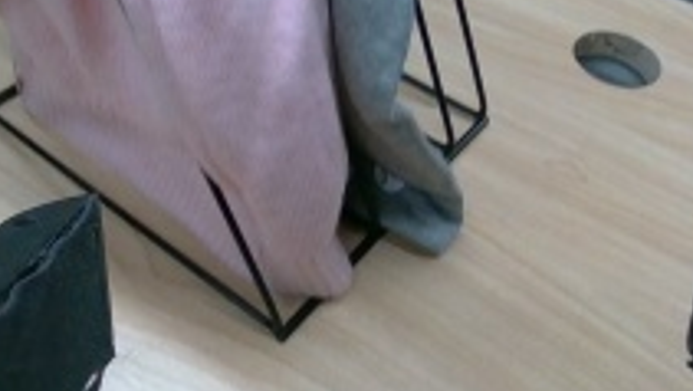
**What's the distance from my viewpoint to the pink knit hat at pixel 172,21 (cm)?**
18.8

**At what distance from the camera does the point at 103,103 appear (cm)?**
28.9

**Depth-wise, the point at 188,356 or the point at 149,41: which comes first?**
point at 149,41

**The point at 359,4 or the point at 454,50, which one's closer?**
point at 359,4

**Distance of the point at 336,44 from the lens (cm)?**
22.2

